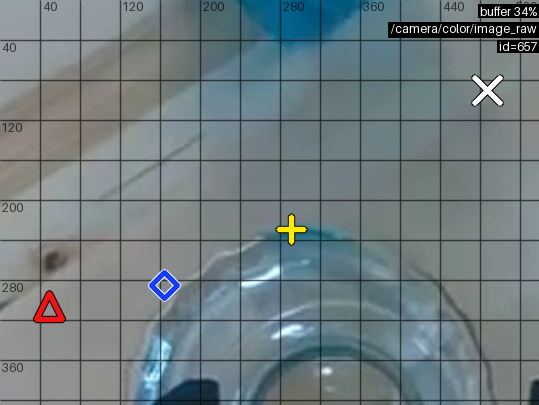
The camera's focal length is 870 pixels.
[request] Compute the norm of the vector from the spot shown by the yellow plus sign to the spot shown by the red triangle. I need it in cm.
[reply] about 6.1 centimetres
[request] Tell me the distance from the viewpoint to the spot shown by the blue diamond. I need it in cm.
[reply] about 21.0 centimetres
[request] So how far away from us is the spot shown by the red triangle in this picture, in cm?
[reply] about 20.9 centimetres
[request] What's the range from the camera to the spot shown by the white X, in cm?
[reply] about 22.1 centimetres
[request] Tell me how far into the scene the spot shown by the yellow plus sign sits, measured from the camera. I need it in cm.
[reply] about 21.3 centimetres
